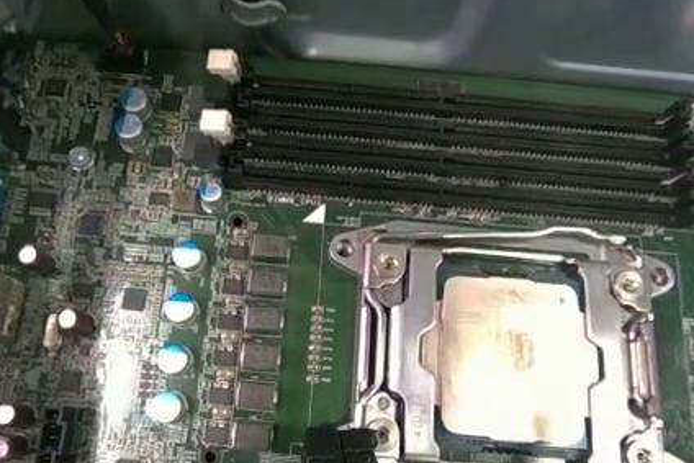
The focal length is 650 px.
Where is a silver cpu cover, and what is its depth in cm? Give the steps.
Pixel: (514, 365)
Edges: (357, 362), (654, 371)
Apparent span = √((654 − 357)² + (371 − 362)²) = 297 px
Real span ≈ 8.2 cm
Depth = focal length × real span / apparent span = 650 × 8.2 / 297 = 17.9 cm
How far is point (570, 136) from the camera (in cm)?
20.3
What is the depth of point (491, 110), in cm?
20.5
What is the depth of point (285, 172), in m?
0.196
